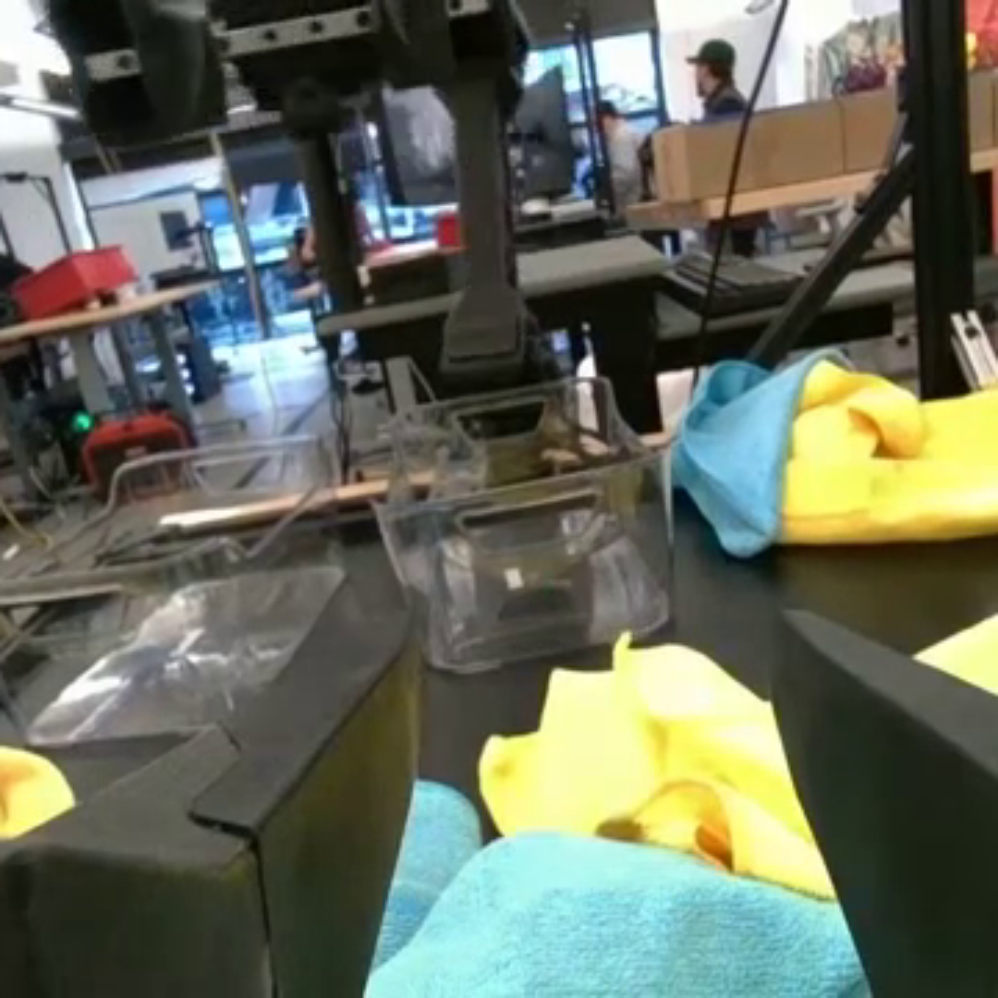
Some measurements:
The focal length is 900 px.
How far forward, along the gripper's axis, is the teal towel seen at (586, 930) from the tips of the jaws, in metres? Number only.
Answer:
0.077
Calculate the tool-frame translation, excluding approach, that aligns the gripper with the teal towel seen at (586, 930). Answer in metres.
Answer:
right: 0.005, down: 0.120
